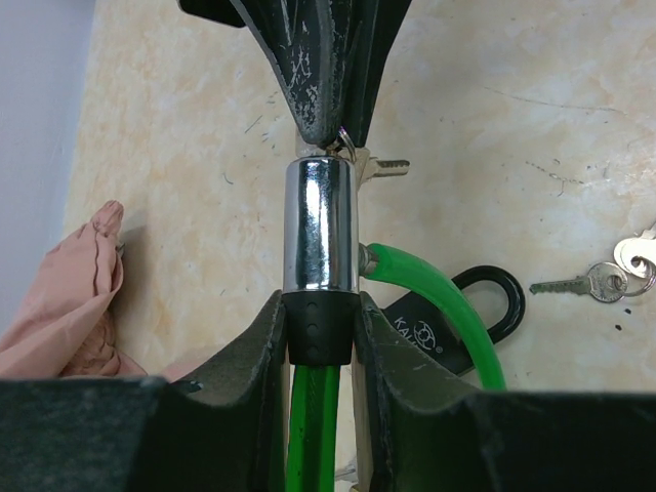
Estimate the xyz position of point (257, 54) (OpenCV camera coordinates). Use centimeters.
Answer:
(-6.6, -18.0, 41.4)

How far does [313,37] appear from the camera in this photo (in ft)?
0.42

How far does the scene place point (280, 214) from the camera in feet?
1.17

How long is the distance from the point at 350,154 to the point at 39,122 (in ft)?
2.18

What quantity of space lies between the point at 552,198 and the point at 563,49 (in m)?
0.09

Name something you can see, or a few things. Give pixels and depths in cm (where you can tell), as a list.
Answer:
- black padlock (423, 330): 24.0 cm
- green cable (437, 285)

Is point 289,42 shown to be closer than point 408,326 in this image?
Yes

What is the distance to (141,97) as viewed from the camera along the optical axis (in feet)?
1.76

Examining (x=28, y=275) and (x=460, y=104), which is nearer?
(x=460, y=104)

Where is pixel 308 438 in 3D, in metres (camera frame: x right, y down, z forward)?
(-0.005, 0.048, 0.111)

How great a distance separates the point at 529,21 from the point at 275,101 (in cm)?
20.8

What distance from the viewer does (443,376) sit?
0.08m

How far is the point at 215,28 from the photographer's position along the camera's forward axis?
0.47 meters

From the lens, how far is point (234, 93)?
1.395 ft

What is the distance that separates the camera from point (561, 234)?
0.23 m

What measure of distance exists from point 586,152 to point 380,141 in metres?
0.13

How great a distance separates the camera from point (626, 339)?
207 millimetres

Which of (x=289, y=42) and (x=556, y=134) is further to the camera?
(x=556, y=134)
